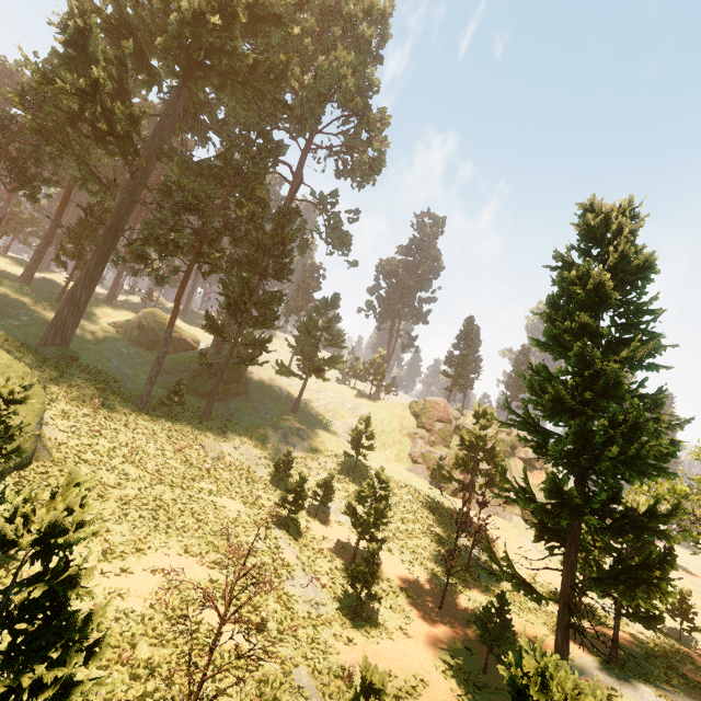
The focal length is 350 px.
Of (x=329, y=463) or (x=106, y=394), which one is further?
(x=329, y=463)

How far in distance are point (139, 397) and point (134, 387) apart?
16.9 ft

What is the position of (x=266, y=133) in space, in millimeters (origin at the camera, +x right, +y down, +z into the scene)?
(-8666, -22486, 36250)

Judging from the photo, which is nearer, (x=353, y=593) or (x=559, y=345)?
(x=559, y=345)

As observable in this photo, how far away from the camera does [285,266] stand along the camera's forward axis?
3788 cm

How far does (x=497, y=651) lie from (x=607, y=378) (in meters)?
15.5

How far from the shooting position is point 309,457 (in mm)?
36094

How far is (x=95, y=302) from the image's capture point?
48656 millimetres

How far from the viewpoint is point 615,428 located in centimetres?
1431

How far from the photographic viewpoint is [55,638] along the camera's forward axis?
177 inches

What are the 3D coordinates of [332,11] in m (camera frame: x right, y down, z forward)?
(-2.16, -40.56, 41.94)

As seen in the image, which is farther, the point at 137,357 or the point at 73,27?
the point at 137,357

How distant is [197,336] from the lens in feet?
174

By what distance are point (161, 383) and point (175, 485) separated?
19.7 meters

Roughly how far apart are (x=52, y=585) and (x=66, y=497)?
106cm

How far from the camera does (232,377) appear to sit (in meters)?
41.7

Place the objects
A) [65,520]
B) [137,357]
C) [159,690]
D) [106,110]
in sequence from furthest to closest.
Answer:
[137,357] > [106,110] > [159,690] > [65,520]

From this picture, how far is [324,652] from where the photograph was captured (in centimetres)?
1450

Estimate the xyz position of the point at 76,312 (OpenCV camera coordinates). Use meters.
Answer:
(-24.21, -3.33, 30.92)

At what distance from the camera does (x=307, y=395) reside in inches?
2215

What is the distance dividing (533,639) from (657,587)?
9464 mm

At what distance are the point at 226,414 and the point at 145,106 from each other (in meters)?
27.8

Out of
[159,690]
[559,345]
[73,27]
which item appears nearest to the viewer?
[159,690]
